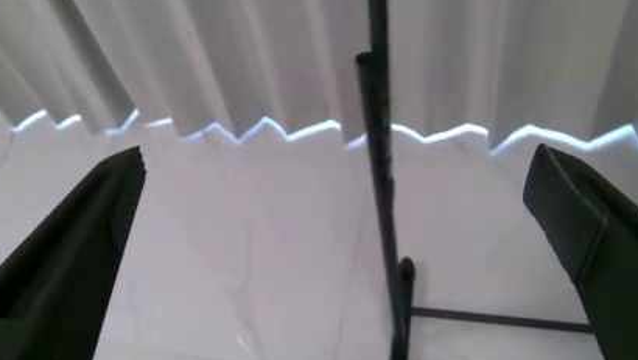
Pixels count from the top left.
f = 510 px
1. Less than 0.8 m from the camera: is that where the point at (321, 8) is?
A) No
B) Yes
A) No
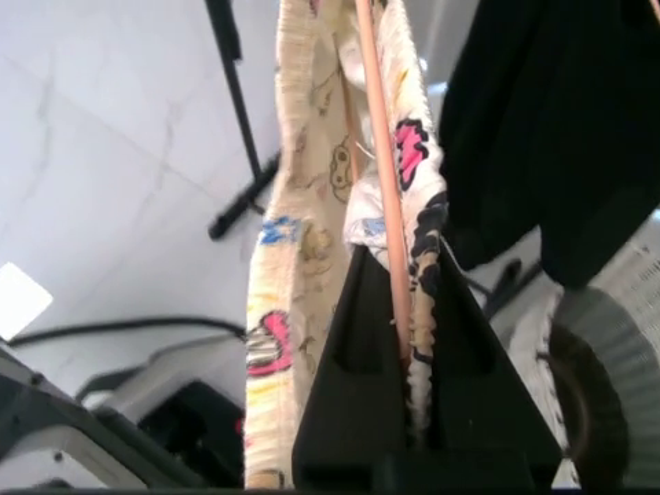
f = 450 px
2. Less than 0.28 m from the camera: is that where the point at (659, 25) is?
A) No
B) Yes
A) No
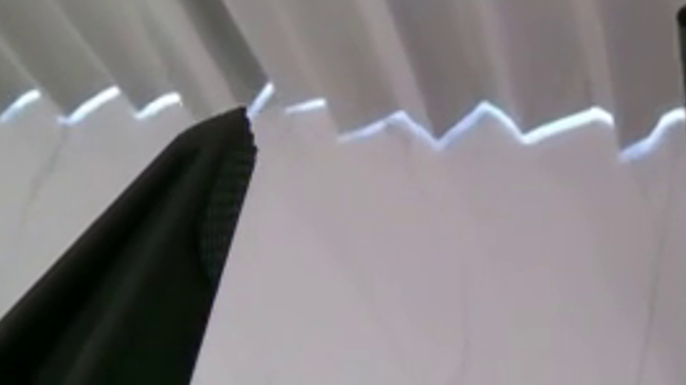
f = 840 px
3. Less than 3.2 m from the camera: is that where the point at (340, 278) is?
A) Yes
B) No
A) Yes
